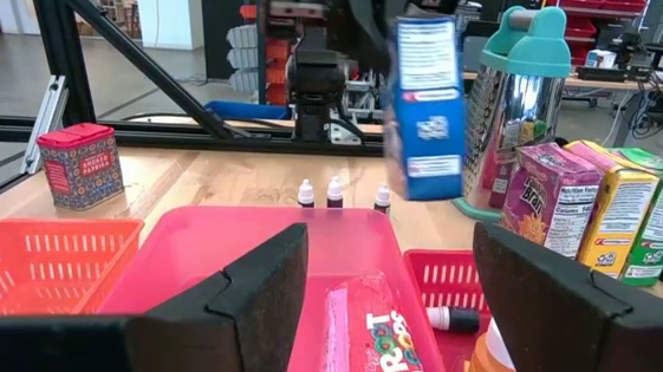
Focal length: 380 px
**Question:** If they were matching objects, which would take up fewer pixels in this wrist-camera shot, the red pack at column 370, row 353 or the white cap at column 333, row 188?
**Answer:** The white cap.

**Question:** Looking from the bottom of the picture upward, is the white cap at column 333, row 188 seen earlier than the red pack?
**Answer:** No.

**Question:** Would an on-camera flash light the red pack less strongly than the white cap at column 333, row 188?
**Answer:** No.

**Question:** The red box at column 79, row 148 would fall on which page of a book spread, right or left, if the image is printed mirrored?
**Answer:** Right.

